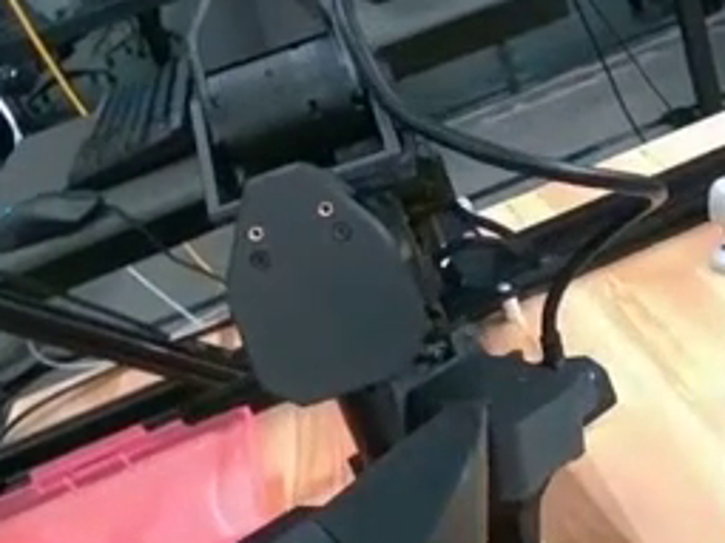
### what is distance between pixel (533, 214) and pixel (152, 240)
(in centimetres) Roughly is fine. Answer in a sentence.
From pixel (533, 214) to pixel (152, 240) it is 43 cm.

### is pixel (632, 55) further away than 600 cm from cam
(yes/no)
no

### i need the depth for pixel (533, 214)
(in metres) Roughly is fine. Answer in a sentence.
The z-distance from the camera to pixel (533, 214) is 0.80 m.

